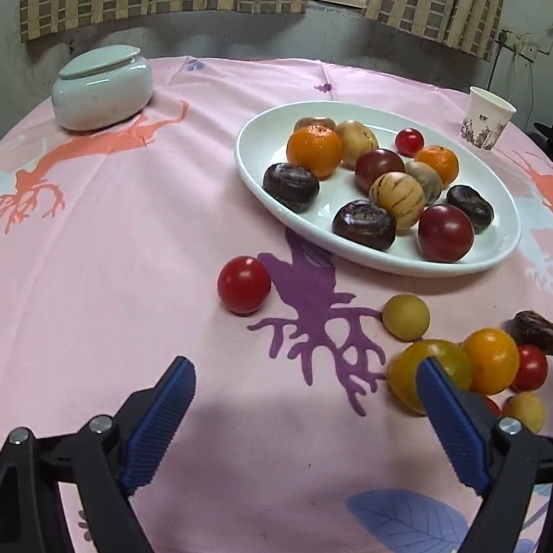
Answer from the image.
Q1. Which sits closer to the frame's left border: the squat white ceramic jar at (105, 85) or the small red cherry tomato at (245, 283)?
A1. The squat white ceramic jar.

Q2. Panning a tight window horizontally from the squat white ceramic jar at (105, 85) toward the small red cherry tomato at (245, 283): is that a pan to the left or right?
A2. Right.

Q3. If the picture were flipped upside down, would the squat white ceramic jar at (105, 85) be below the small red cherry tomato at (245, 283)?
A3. Yes.

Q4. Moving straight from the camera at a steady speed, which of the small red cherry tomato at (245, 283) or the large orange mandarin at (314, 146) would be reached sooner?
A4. The small red cherry tomato.

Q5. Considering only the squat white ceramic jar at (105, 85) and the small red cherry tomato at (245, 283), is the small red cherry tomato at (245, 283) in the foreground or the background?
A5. The foreground.

